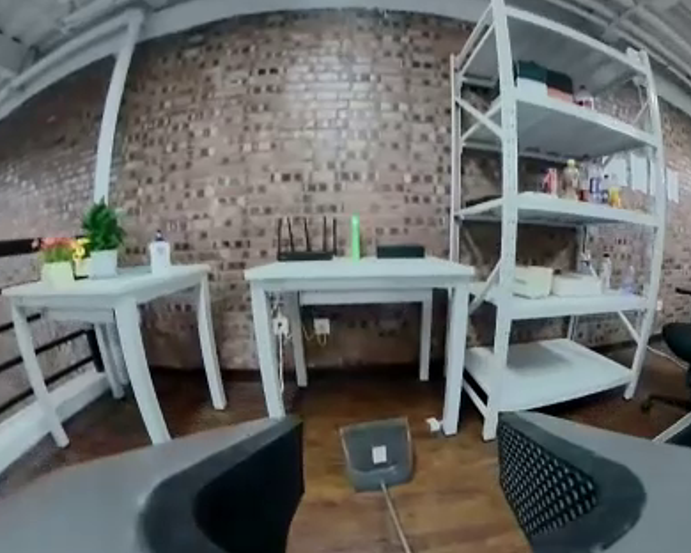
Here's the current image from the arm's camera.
Camera distance of the point at (381,211)? Tell me briefly.
Approximately 1.43 metres.
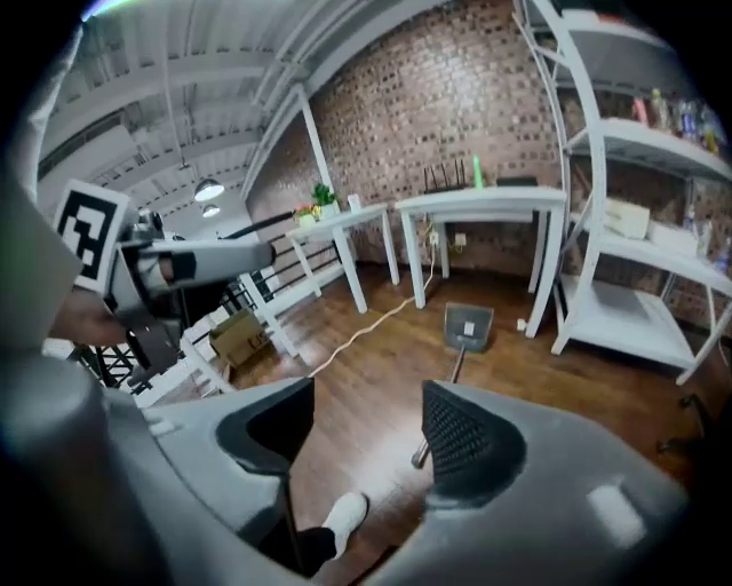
Camera distance of the point at (283,190)? Tell me briefly.
Approximately 2.74 metres.
